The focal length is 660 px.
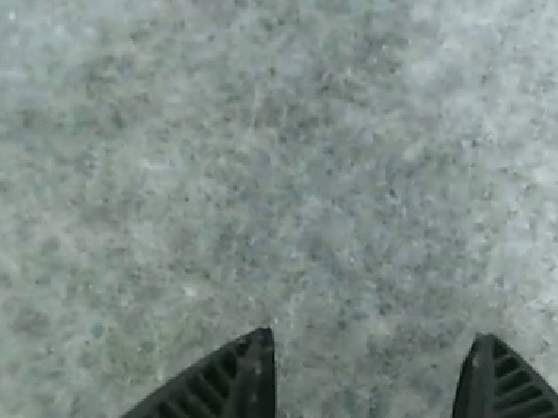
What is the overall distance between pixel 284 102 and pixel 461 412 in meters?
0.07

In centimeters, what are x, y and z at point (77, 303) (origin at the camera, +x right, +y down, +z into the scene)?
(-3.8, 1.8, 12.7)

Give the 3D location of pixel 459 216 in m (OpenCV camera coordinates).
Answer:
(0.037, 0.001, 0.134)

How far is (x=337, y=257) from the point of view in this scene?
0.13 meters

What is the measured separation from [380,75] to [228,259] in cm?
4.9

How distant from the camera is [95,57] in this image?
0.13m

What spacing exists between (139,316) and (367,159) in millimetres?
55

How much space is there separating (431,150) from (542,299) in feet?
0.13

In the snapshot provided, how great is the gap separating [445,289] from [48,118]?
0.278 feet

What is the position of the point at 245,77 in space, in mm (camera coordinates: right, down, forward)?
(-7, -26, 134)

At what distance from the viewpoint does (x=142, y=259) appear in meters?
0.13

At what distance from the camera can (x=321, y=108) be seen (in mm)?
134

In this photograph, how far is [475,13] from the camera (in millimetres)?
139

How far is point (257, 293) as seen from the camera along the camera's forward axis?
0.13 metres

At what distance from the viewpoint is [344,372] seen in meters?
0.13

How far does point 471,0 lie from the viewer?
0.456ft

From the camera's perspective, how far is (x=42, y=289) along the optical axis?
0.13 m
